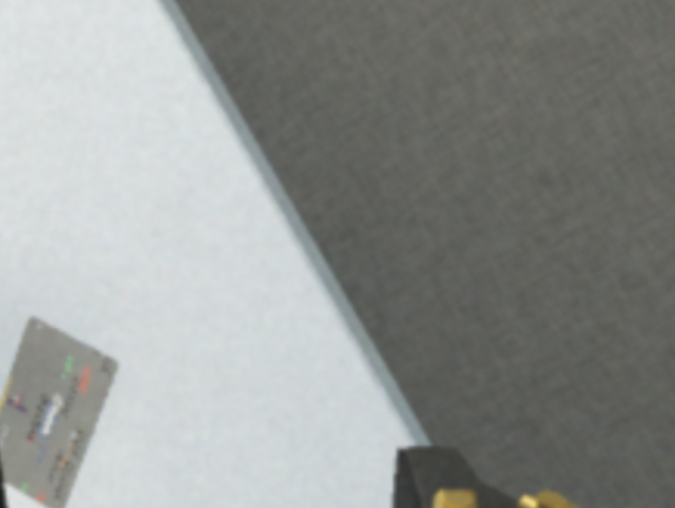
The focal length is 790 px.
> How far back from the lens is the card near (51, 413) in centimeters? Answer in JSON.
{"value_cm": 37.3}
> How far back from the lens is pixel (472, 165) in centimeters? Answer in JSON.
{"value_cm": 101.3}
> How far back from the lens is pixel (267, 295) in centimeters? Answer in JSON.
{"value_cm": 34.8}
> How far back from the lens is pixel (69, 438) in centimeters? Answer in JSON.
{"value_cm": 36.9}
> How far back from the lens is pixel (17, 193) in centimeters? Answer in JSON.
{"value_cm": 38.3}
